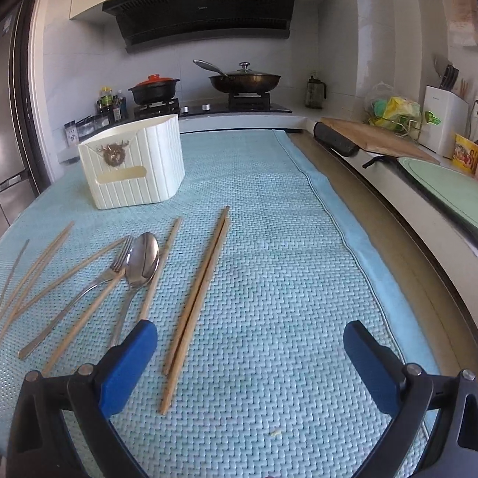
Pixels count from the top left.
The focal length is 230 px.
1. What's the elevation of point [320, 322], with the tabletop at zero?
Measured up from the tabletop, point [320, 322] is at 0.0 cm.
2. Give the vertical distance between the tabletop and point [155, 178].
Measured up from the tabletop, point [155, 178] is at 2.2 cm.
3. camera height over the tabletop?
The lens's height over the tabletop is 15.4 cm.
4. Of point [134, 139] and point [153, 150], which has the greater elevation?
Of point [134, 139] and point [153, 150], point [134, 139] is higher.
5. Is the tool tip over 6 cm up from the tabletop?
No
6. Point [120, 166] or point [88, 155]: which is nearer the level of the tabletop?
The one that's lower is point [120, 166].
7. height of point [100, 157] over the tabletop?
Point [100, 157] is 6.9 cm above the tabletop.
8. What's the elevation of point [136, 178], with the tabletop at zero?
Relative to the tabletop, the height of point [136, 178] is 2.4 cm.
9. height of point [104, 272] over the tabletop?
Measured up from the tabletop, point [104, 272] is at 0.0 cm.
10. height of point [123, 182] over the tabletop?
Point [123, 182] is 2.0 cm above the tabletop.
